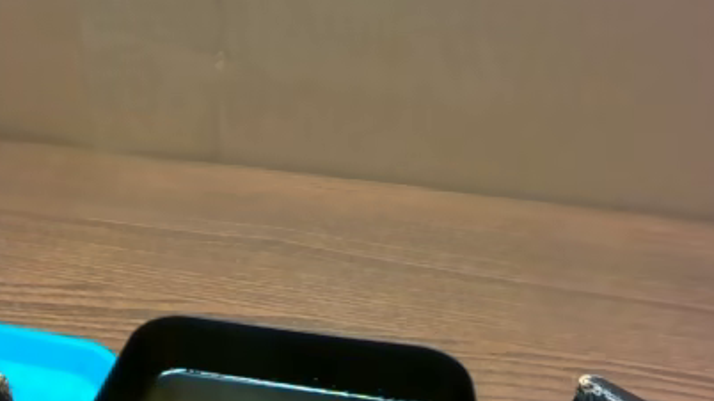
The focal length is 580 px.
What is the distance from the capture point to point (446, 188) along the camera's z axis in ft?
2.12

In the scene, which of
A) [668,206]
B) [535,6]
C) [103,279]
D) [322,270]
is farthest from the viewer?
[668,206]

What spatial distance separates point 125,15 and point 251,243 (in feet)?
0.93

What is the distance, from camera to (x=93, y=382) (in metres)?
0.32

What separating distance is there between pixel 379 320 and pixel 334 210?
17.4 cm

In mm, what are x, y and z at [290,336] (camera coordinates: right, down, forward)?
(-39, 78, 328)

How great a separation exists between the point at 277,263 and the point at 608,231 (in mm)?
331

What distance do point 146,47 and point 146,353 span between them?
38.0 centimetres

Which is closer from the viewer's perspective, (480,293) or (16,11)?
(480,293)

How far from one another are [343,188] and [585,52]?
0.877 feet

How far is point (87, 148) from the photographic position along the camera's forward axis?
64.0cm

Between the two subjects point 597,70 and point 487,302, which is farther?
point 597,70

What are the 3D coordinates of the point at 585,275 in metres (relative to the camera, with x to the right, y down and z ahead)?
(0.189, 0.063, 0.509)

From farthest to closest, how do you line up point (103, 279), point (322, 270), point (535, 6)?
point (535, 6)
point (322, 270)
point (103, 279)

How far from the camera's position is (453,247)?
527 mm

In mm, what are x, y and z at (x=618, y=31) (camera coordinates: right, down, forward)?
(242, -158, 566)

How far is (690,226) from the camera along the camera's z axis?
2.054 ft

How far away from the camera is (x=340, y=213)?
561mm

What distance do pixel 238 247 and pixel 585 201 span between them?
0.38 m

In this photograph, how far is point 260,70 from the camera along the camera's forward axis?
592 millimetres

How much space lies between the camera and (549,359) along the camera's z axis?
0.40m

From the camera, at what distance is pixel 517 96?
0.60 m

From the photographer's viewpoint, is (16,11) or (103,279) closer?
(103,279)
